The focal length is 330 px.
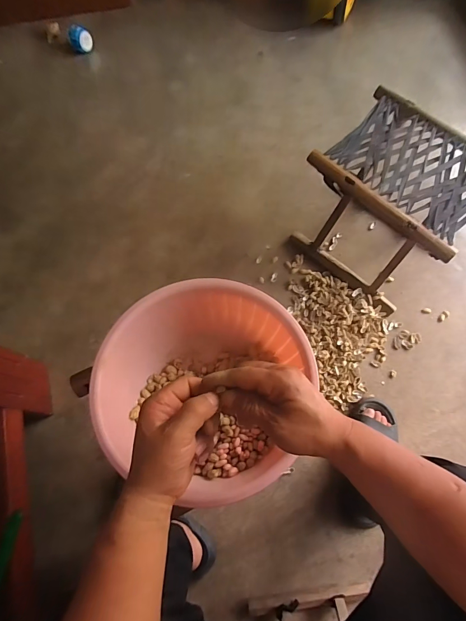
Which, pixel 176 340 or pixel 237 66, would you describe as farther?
pixel 237 66

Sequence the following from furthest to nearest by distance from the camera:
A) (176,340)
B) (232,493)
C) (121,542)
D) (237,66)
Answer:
1. (237,66)
2. (176,340)
3. (232,493)
4. (121,542)

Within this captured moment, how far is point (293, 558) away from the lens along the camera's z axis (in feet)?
2.170

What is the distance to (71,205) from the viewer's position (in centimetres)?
102.9

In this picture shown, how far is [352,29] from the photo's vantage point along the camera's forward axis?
1204mm

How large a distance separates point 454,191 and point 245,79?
82.8 cm

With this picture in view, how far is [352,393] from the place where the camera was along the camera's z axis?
788 mm

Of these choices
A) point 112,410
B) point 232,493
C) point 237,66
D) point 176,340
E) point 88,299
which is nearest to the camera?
point 232,493

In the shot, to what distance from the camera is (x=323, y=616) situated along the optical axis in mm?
615

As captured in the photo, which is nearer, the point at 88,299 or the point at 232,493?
the point at 232,493

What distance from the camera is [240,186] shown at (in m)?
1.059

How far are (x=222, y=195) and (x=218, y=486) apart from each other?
85.5 centimetres

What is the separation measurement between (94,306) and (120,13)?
103.7cm

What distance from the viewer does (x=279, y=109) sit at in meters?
1.132

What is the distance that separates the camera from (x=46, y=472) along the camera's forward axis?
791mm

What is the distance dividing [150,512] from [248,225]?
2.768ft

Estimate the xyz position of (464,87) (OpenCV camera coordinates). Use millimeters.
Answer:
(780, -735, 1138)

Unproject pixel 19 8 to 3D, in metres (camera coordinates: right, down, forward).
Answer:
(-0.683, -0.963, 1.257)

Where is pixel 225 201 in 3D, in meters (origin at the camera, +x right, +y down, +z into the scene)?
(-0.017, -0.318, 1.042)

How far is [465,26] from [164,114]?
1.041 meters

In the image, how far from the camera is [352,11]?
3.892 feet

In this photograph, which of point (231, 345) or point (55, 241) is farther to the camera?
point (55, 241)

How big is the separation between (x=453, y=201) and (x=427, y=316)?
32.4 cm
